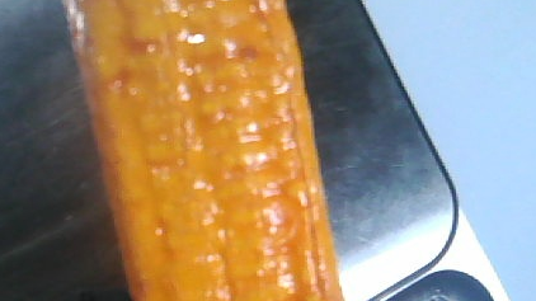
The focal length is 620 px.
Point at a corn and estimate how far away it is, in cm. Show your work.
Position in the image: (184, 38)
Edge pixels: (119, 230), (321, 187)
Apparent size = √((321 − 119)² + (230 − 187)²) = 207 px
Physical size ≈ 3.2 cm
Distance from the camera = focal length × physical size / apparent size = 620 × 3.2 / 207 = 9.6 cm
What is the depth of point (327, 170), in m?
0.182
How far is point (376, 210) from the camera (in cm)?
18.5
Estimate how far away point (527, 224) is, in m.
0.238
